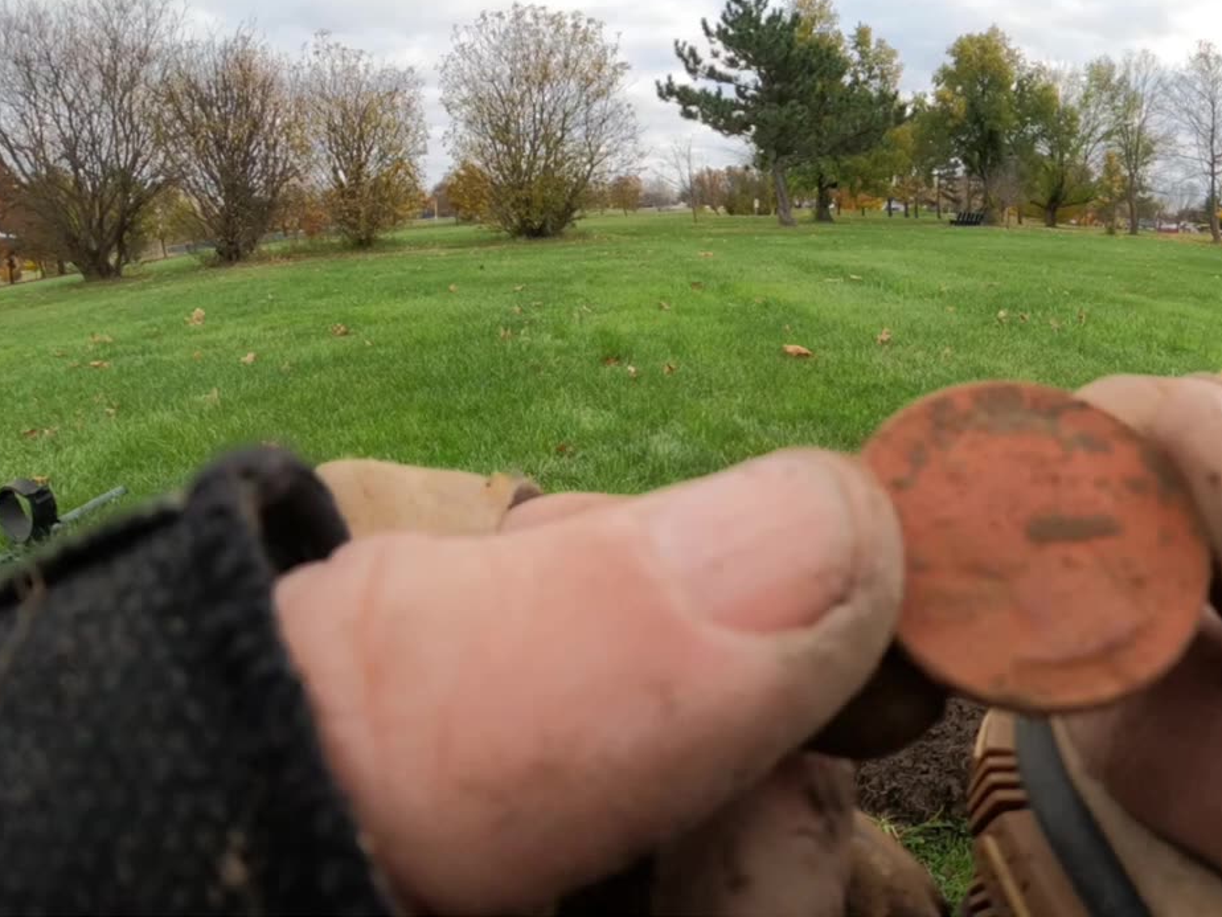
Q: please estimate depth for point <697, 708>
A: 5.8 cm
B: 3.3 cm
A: A
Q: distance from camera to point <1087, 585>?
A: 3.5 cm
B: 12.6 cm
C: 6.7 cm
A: C
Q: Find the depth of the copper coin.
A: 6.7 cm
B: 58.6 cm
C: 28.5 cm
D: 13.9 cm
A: A
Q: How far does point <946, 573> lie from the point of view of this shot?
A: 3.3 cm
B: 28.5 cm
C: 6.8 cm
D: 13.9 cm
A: C
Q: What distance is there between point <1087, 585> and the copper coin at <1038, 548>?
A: 0.3 cm
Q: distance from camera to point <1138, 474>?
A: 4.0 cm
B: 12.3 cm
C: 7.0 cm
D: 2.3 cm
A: C
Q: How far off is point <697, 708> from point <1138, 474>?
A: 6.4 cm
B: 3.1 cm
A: B
